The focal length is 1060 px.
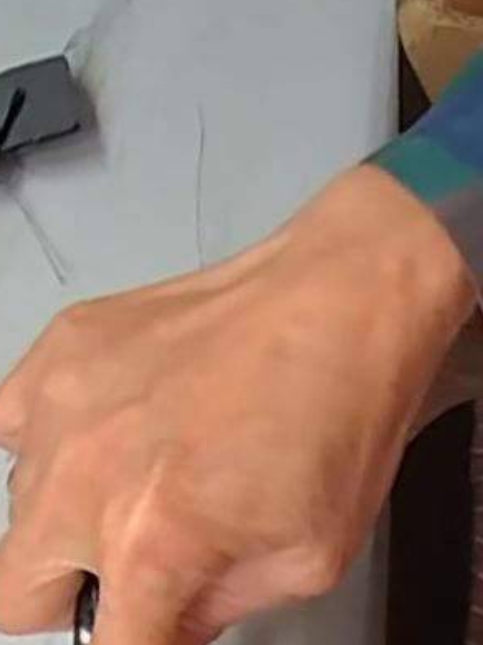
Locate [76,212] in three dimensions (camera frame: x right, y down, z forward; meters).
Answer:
(-0.062, -0.042, 0.399)

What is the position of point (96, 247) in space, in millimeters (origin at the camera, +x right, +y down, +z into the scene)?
(-54, -28, 394)

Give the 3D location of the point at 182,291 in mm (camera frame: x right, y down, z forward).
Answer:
(-14, -7, 252)

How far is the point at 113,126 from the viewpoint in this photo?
42.0cm

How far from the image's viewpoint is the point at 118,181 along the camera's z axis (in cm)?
40.9

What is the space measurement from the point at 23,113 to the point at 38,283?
0.07m

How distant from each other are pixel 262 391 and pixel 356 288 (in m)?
0.03

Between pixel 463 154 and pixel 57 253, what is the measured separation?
18.6 cm

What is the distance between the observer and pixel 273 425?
22.3 cm

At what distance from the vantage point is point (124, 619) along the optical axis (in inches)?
8.73

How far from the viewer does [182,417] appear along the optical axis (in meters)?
0.23

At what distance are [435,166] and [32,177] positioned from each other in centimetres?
19.5

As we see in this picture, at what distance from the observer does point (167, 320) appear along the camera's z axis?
0.24 metres

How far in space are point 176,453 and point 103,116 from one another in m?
0.23

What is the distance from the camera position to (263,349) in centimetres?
23.1

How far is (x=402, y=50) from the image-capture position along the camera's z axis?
1.452ft

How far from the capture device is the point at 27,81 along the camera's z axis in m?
0.41
